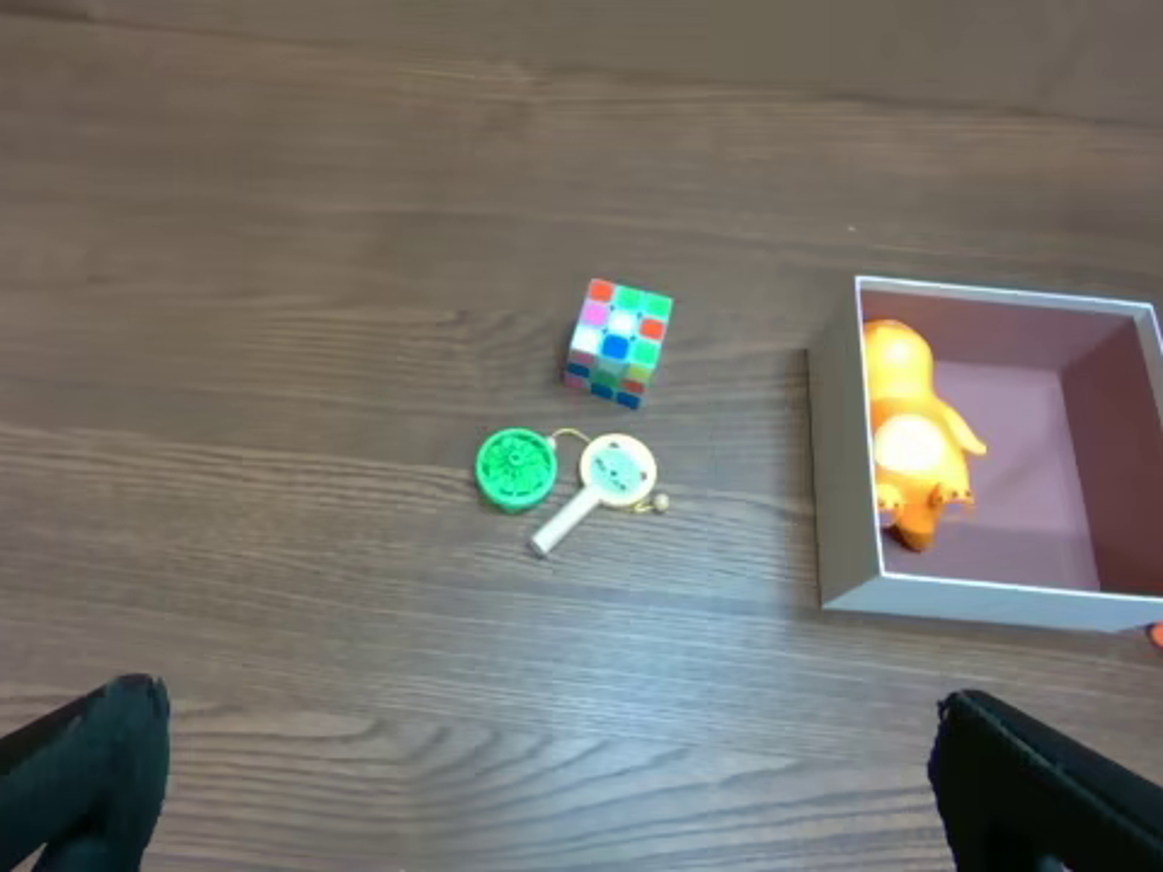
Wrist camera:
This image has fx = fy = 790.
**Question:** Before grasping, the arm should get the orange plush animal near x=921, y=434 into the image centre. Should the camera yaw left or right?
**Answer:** right

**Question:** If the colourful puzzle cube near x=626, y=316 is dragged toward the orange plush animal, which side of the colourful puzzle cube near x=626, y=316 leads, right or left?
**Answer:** right

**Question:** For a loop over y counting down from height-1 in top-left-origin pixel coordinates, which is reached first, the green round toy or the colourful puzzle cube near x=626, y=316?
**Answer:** the green round toy

